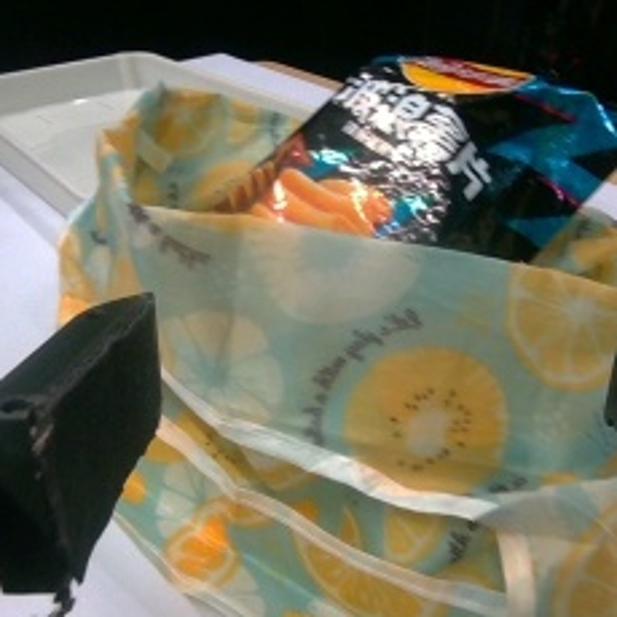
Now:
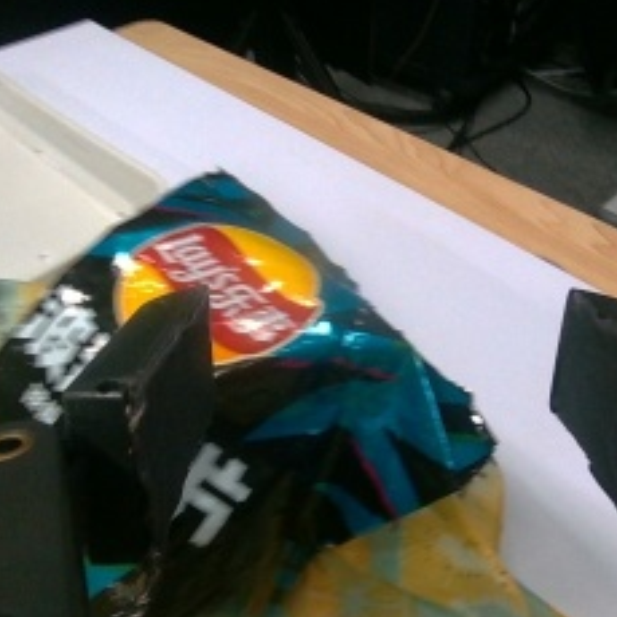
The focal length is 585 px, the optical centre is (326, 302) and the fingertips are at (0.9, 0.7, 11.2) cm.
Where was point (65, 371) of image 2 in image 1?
[374, 109]
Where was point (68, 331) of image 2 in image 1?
[373, 90]
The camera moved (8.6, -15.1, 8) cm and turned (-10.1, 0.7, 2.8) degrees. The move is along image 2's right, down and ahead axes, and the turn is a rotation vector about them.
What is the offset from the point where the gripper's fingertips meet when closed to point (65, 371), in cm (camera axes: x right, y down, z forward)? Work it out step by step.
Same point in image 1: (374, 109)
Lens distortion: small
Corrected for the turn = (374, 109) rotated by (10.1, -0.7, -2.8) degrees = (357, -16)
Parallax in y = -16 - 371 = -387 px
Pixels from centre = -16 - 302 = -318 px
Depth = (focal length * move down - pixels from centre * move ahead) / parallax = (585 * (-15.1) - (-318) * 8) / (-387) = (-8833.5 - (-2544)) / (-387) = -6289.5 / (-387) = 16.3 cm
Right of the camera = (x - centre x) * depth / focal length = (65 - 326) * 16.3 / 585 = -7.3 cm
Down from the camera = (y - centre y) * depth / focal length = (371 - 302) * 16.3 / 585 = 1.9 cm
Offset = (right, down, depth) - fingertips = (-7.3, 1.9, 16.3) - (0.9, 0.7, 11.2) = (-8.2, 1.2, 5.1) cm
If I closed now, would that point be between the fingertips? no
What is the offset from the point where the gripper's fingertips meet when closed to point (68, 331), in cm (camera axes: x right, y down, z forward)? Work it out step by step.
Same point in image 1: (373, 90)
Lens distortion: small
Corrected for the turn = (373, 90) rotated by (10.1, -0.7, -2.8) degrees = (356, -38)
Parallax in y = -38 - 331 = -369 px
Pixels from centre = -38 - 302 = -340 px
Depth = (focal length * move down - pixels from centre * move ahead) / parallax = (585 * (-15.1) - (-340) * 8) / (-369) = (-8833.5 - (-2720)) / (-369) = -6113.5 / (-369) = 16.6 cm
Right of the camera = (x - centre x) * depth / focal length = (68 - 326) * 16.6 / 585 = -7.3 cm
Down from the camera = (y - centre y) * depth / focal length = (331 - 302) * 16.6 / 585 = 0.8 cm
Offset = (right, down, depth) - fingertips = (-7.3, 0.8, 16.6) - (0.9, 0.7, 11.2) = (-8.2, 0.1, 5.4) cm
If I closed now, would that point be between the fingertips? no
